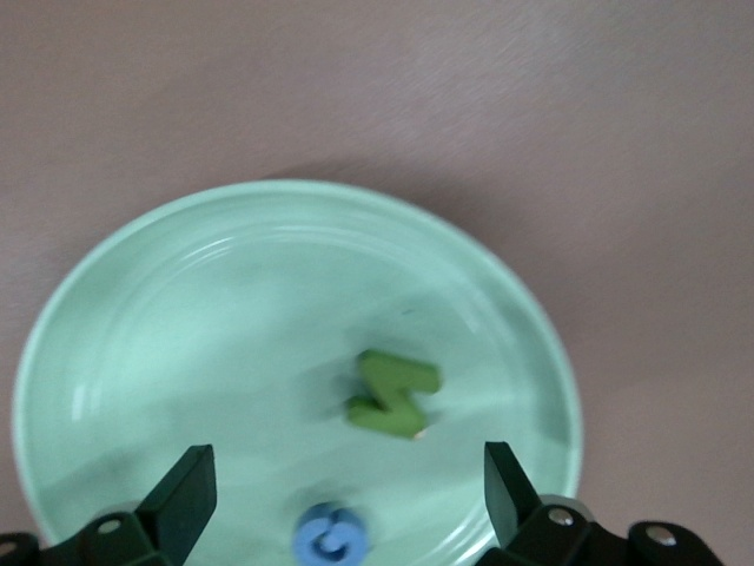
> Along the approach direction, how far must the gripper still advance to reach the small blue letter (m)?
The small blue letter: 0.02 m.
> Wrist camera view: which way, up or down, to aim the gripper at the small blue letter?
Should be down.
